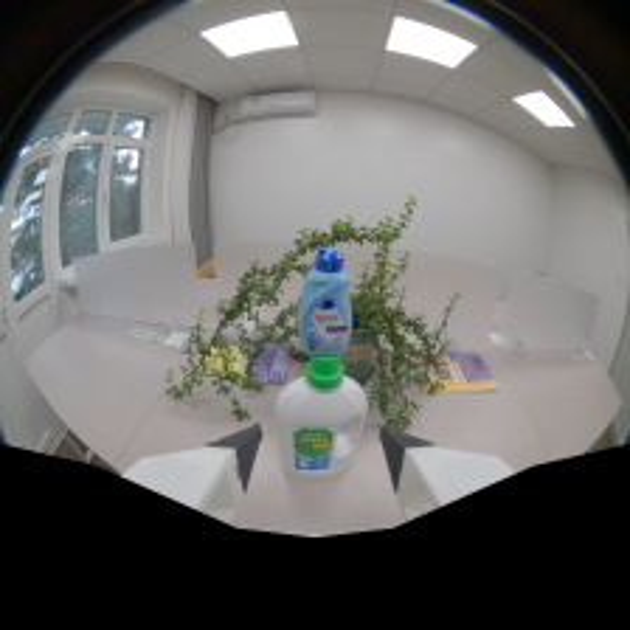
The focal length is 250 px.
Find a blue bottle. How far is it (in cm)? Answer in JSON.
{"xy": [324, 322], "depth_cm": 24.3}
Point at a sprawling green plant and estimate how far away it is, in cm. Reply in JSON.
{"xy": [406, 350], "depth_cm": 54.2}
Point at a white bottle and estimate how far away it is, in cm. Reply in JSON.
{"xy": [319, 417], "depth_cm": 28.0}
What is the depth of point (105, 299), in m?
0.85
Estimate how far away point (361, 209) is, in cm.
224.2
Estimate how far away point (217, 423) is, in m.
0.46
